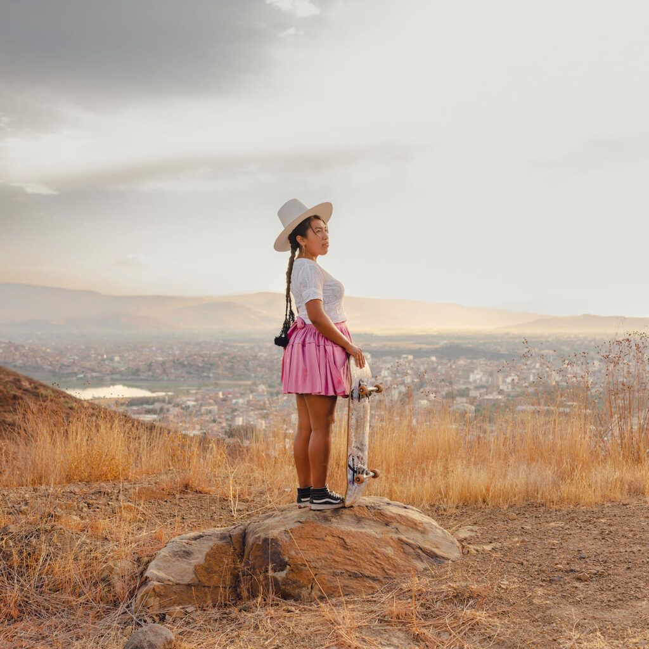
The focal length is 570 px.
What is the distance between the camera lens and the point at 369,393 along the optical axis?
3.88m

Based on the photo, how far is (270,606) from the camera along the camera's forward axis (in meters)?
3.54

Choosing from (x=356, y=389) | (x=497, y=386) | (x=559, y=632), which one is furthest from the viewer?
(x=497, y=386)

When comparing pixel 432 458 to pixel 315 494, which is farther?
pixel 432 458

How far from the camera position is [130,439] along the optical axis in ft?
24.5

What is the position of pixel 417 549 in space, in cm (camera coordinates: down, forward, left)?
(160, 407, -66)

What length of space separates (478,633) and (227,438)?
238 inches

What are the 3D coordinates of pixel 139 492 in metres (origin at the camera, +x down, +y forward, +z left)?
(1.79, 6.12, 1.97)

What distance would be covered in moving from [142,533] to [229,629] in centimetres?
157

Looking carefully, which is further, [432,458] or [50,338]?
[50,338]

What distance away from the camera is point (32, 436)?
302 inches

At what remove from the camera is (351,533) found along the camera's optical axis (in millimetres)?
3967

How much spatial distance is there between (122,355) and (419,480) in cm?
2810

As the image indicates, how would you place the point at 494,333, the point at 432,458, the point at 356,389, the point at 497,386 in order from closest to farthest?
the point at 356,389, the point at 432,458, the point at 497,386, the point at 494,333

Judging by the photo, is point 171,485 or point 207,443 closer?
point 171,485

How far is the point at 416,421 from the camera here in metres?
7.68

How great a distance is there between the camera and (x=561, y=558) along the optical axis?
4105 millimetres

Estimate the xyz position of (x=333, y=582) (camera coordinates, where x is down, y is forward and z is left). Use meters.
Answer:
(1.68, 3.75, -0.06)

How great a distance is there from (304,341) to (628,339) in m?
5.42

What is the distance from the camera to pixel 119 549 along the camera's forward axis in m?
4.34

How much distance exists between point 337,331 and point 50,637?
103 inches

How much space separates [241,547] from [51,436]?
16.4 ft

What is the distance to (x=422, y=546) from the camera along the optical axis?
410 centimetres
